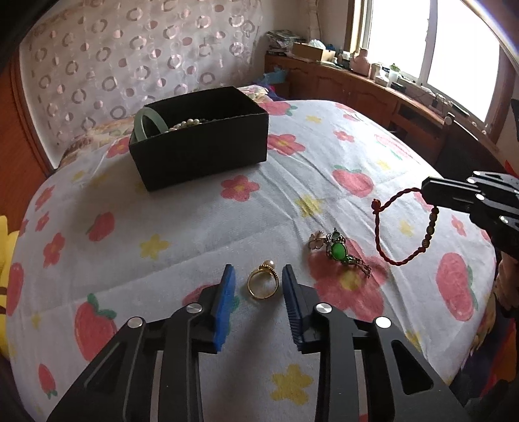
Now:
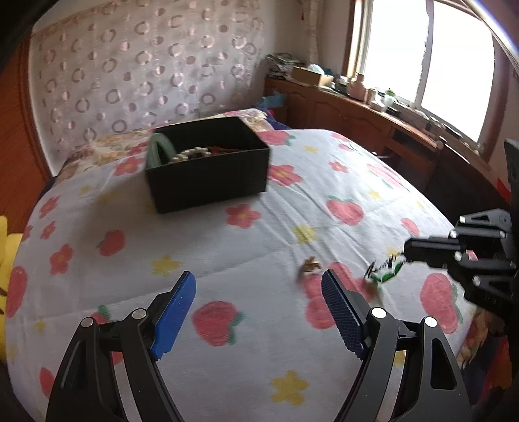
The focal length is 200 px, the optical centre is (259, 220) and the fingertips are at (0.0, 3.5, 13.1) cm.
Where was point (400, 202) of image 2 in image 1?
[410, 174]
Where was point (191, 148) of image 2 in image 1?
[183, 121]
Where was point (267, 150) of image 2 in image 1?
[264, 114]
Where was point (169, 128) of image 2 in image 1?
[159, 103]
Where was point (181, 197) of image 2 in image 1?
[171, 171]
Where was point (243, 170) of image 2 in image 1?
[238, 138]
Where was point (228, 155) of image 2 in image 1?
[220, 122]
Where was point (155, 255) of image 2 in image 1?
[144, 237]
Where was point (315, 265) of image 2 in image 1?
[323, 241]
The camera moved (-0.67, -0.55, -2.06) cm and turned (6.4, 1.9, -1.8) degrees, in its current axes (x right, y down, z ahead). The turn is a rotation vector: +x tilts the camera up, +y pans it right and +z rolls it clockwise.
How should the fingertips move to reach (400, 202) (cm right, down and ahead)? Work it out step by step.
Same point in image 1: (410, 174)
Lens distortion: too large to triangulate
Depth ≈ 25.4 cm
Right of the camera ≈ 21.9 cm
Down from the camera ≈ -2.9 cm
Offset = (right, down, depth) − fingertips = (21.9, -2.9, 25.4) − (0.0, 3.5, 13.1) = (21.9, -6.4, 12.3) cm
If I closed now, would that point be between the fingertips? no
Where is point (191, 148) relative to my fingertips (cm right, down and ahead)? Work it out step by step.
Same point in image 1: (183, 121)
Lens distortion: too large to triangulate
Depth ≈ 26.9 cm
Right of the camera ≈ -10.0 cm
Down from the camera ≈ -10.7 cm
Offset = (right, down, depth) − fingertips = (-10.0, -10.7, 26.9) − (0.0, 3.5, 13.1) = (-10.0, -14.2, 13.8) cm
If I closed now, would that point be between the fingertips? no
